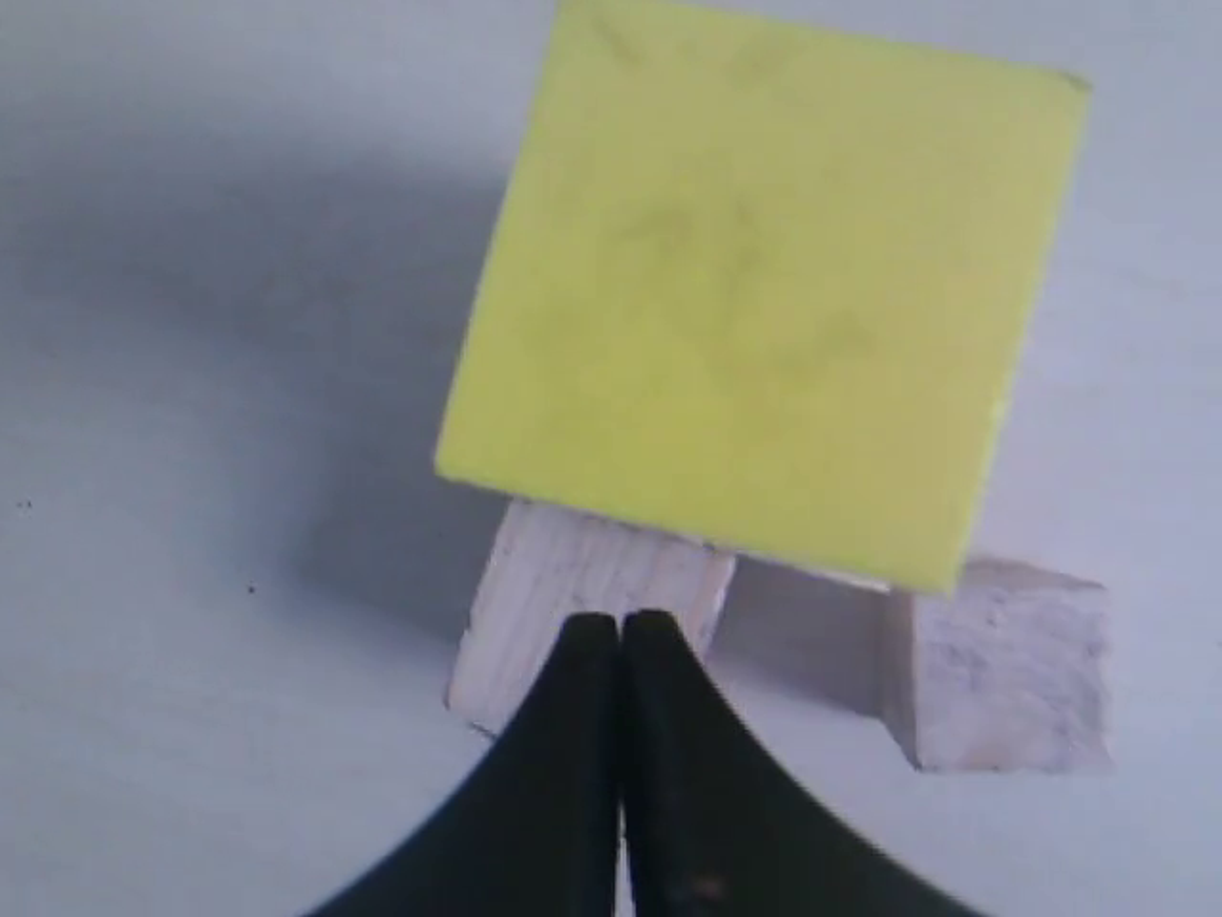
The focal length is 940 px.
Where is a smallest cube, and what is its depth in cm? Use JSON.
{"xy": [995, 686], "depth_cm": 19.5}
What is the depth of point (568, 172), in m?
0.11
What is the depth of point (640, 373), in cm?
10.5
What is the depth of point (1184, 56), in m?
0.23
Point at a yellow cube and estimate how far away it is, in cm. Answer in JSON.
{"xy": [760, 281], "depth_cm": 10.4}
